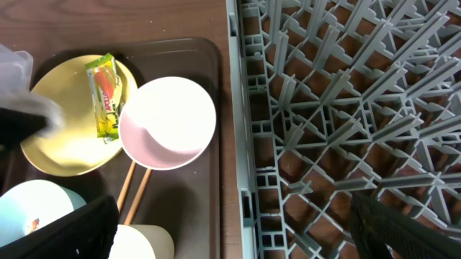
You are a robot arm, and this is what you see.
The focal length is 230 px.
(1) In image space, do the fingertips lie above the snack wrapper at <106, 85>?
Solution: No.
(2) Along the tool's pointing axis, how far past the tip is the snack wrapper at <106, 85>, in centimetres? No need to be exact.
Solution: Projected onto the approach axis, the distance from the fingertips to the snack wrapper at <106, 85> comes to 27 centimetres.
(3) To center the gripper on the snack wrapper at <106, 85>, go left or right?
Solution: To bring the tool in line with the snack wrapper at <106, 85>, nudge it left.
